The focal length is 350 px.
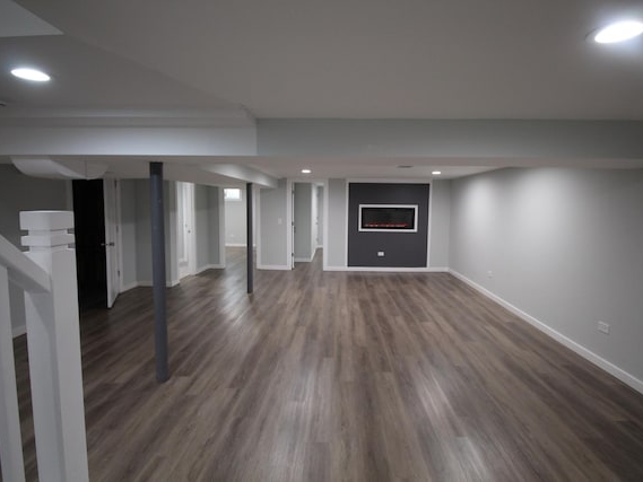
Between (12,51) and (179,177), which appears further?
(179,177)

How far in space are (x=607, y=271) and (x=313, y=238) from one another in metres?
7.34

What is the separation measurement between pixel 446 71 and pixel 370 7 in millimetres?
645

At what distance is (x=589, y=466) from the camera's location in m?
2.12

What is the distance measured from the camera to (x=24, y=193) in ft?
13.3

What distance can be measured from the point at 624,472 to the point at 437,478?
44.7 inches

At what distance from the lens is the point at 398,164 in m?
2.70

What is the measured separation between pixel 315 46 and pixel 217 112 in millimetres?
1179

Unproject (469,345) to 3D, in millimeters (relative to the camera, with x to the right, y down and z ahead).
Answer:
(1662, 1178, 3894)

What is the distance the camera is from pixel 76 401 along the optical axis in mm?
992

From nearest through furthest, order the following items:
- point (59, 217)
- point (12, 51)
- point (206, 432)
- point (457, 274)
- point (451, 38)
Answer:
1. point (59, 217)
2. point (451, 38)
3. point (12, 51)
4. point (206, 432)
5. point (457, 274)

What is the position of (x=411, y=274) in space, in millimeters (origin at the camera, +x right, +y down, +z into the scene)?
(2024, 757, 7771)

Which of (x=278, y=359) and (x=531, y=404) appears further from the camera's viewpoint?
(x=278, y=359)

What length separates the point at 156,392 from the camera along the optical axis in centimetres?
292

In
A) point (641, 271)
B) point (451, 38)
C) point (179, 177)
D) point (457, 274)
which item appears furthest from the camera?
point (457, 274)

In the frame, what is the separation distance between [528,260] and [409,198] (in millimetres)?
3562

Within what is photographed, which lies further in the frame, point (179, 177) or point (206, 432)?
point (179, 177)

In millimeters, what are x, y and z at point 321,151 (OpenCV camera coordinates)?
(0, -623, 2424)

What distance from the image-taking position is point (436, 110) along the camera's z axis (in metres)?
2.16

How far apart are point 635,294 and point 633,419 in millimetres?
1070

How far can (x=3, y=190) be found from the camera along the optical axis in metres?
3.83

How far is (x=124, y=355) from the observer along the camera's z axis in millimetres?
3618

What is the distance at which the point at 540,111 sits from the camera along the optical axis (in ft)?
7.04
